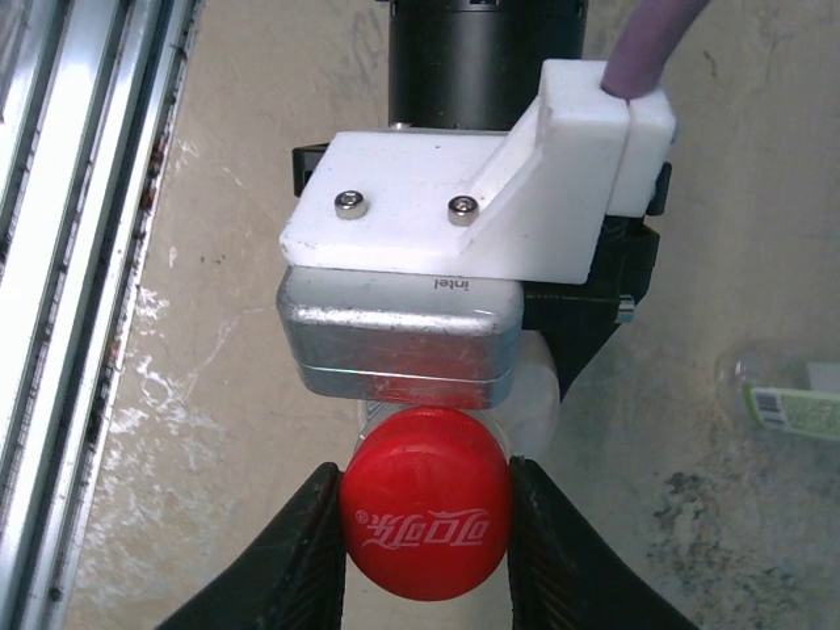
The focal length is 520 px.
Tapping the bottle @ column 789, row 377 on its right edge sends it which way, away from the centre or toward the centre of the image?
A. away from the centre B. toward the centre
B.
In a mirrored copy of this image, which would be further right, the bottle @ column 789, row 377 or the red cap @ column 427, row 491?
A. the red cap B. the bottle
A.
